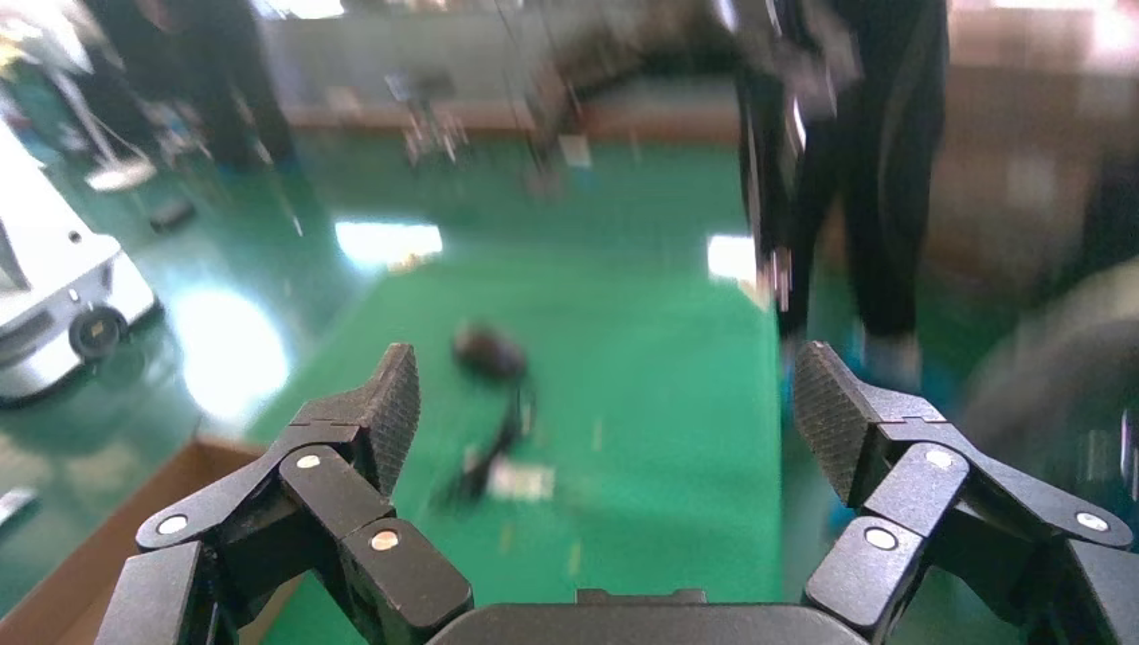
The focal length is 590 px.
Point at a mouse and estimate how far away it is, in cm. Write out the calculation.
Location: (492, 356)
Edges: (479, 376), (500, 334)
Size in pixels = √((500 - 479)² + (376 - 334)²) = 47 px
Real size ≈ 5.9 cm
Distance = focal length × real size / size in pixels = 590 × 5.9 / 47 = 74.1 cm
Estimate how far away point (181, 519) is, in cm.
9.3
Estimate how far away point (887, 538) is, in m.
0.084
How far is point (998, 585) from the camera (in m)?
0.097
